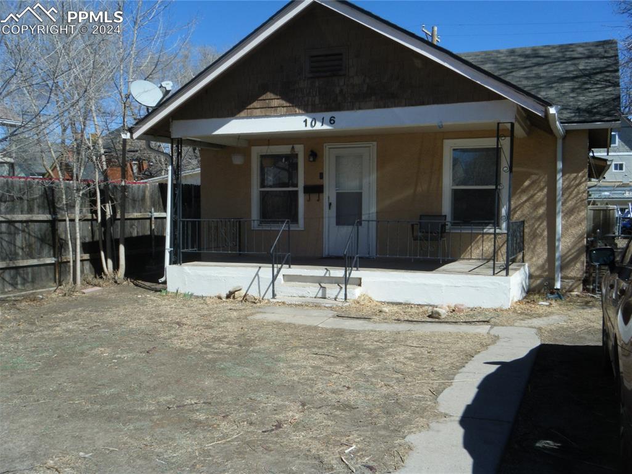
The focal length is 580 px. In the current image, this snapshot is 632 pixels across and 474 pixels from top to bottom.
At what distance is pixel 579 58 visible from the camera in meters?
11.2

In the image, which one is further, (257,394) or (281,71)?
(281,71)

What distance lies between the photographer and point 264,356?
20.7 ft

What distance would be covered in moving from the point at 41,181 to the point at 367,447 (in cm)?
808

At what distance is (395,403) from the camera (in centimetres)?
486

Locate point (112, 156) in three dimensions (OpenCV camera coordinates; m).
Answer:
(-4.60, -1.82, 13.11)

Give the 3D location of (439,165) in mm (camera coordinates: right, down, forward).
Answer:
(2245, -1291, 10532)

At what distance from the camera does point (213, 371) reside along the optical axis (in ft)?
19.1

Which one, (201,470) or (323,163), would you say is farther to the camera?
(323,163)

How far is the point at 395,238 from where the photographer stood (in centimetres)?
1101

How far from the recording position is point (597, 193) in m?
27.2

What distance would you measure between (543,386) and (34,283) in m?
8.34

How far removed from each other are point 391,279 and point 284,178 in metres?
3.73

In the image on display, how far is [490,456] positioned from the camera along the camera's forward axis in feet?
12.7

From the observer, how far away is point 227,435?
4.25 meters

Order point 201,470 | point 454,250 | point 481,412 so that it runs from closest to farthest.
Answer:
point 201,470 < point 481,412 < point 454,250

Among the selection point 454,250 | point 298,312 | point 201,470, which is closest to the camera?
point 201,470

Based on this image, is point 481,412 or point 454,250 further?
point 454,250

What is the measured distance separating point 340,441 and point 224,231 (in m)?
8.53

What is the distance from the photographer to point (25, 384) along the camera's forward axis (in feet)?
18.0

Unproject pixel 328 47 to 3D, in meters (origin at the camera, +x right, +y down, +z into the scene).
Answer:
(0.21, -3.05, 9.35)

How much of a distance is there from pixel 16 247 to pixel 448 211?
7453 millimetres

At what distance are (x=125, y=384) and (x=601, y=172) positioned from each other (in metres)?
12.9
